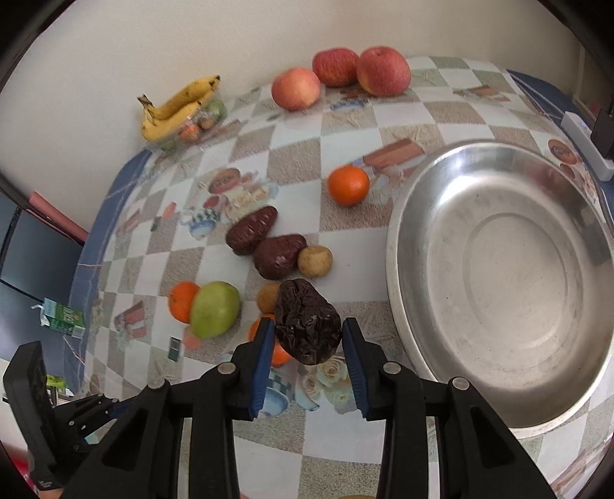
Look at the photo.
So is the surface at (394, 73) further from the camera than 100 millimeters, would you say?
Yes
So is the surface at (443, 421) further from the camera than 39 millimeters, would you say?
Yes
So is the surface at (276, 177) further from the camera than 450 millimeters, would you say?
No
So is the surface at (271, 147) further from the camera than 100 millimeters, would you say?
Yes
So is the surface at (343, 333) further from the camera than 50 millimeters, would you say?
Yes
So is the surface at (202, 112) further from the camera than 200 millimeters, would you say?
Yes
